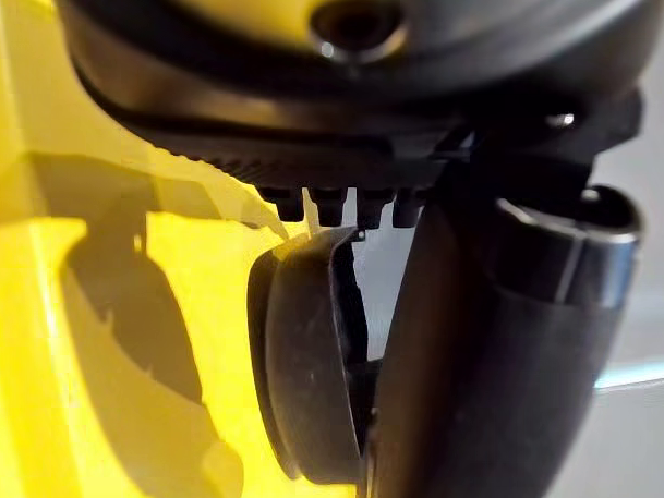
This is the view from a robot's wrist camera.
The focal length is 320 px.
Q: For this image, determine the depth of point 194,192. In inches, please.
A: Roughly 5.8 in
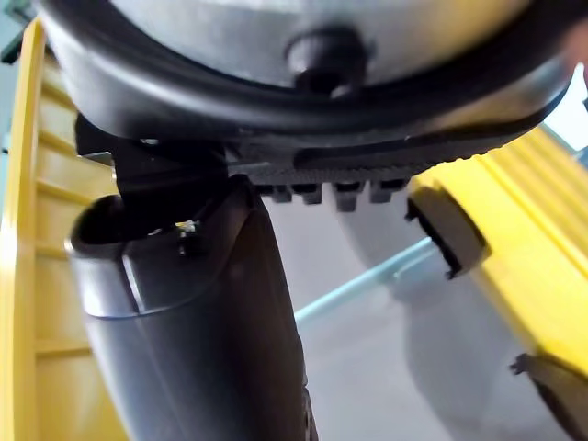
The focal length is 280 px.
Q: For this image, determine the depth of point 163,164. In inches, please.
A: Roughly 2.7 in
